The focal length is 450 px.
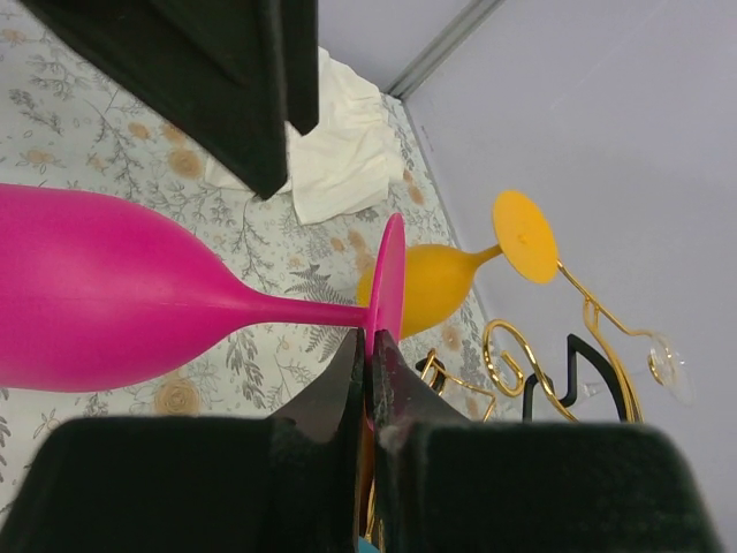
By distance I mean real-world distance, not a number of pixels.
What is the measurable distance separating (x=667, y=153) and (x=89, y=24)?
679 mm

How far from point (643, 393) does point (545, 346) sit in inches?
5.95

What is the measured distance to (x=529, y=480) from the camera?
31 millimetres

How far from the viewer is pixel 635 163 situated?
2.046 ft

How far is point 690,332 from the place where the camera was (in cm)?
58.2

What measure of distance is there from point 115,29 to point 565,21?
0.76 meters

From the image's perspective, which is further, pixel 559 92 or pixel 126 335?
pixel 559 92

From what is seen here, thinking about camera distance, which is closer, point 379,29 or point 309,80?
point 309,80

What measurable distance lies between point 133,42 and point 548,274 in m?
0.29

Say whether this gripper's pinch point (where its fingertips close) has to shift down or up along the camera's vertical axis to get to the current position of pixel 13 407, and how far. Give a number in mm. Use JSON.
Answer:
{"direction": "down", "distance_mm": 71}

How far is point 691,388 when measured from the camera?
58.0cm

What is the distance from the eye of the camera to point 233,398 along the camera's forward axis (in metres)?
0.42

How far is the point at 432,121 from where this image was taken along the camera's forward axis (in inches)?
34.56

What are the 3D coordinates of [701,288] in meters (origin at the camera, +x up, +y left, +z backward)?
(-0.009, -0.423, -0.572)

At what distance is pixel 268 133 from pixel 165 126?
17.06 inches

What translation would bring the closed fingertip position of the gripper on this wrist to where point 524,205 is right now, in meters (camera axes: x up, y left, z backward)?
(0.077, -0.117, -0.196)

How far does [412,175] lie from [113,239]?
0.69 meters

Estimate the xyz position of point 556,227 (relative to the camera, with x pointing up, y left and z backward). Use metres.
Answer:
(0.085, -0.289, -0.705)

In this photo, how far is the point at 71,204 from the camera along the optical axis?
15.2 cm

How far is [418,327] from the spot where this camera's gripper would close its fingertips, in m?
0.27

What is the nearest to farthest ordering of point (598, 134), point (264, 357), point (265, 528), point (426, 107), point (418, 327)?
point (265, 528), point (418, 327), point (264, 357), point (598, 134), point (426, 107)

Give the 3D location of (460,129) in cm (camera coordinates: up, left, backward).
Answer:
(28.1, -16.2, -83.1)

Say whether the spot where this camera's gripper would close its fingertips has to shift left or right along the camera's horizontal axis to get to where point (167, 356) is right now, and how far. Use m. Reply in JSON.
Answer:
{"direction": "left", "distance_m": 0.072}

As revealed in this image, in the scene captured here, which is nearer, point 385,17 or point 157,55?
point 157,55

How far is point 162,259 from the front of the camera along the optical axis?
15.5cm

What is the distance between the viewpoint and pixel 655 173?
0.61m

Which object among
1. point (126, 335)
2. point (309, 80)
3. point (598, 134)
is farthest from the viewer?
point (598, 134)
